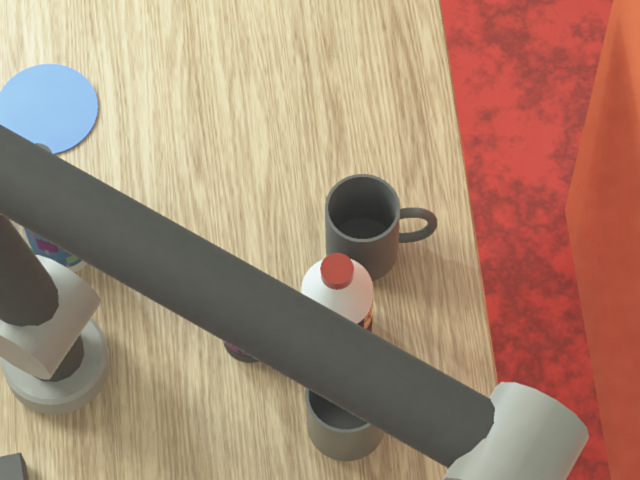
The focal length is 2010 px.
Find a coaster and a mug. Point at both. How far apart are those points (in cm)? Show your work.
Coaster: pixel (49, 106), depth ≈ 202.8 cm
Mug: pixel (368, 218), depth ≈ 197.2 cm
Difference in the image plane ≈ 33.9 cm
Depth difference = 202.8 - 197.2 = 5.6 cm
Total distance = √(difference in the image plane² + depth difference²) = √(33.9² + 5.6²) = 34.4 cm
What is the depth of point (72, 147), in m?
2.010
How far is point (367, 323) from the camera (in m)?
1.856
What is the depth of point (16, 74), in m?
2.043
